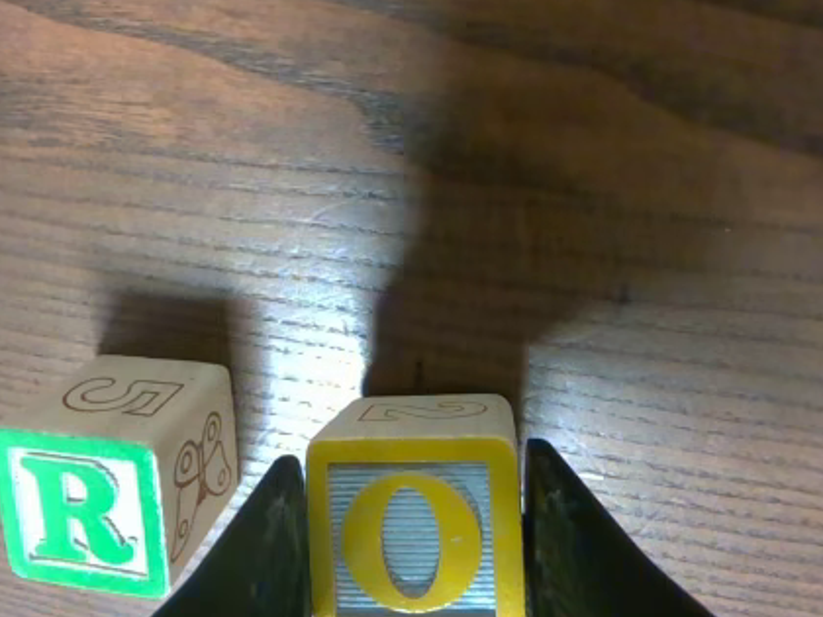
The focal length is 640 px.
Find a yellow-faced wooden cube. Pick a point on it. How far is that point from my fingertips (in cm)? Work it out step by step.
Where the fingertips would meet: pixel (396, 506), depth ≈ 9.5 cm
Yellow-faced wooden cube: pixel (414, 490), depth ≈ 8.6 cm
Ahead = object depth − fingertip depth = 8.6 − 9.5 = -0.9 cm
Right of the fingertips ≈ 0.2 cm
Down from the fingertips ≈ -0.5 cm
Straight-line distance = √(ahead² + right² + down²) = √((-0.9)² + 0.2² + (-0.5)²) = 1.0 cm
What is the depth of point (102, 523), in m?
0.10
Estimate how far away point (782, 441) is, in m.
0.11
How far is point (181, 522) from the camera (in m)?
0.11
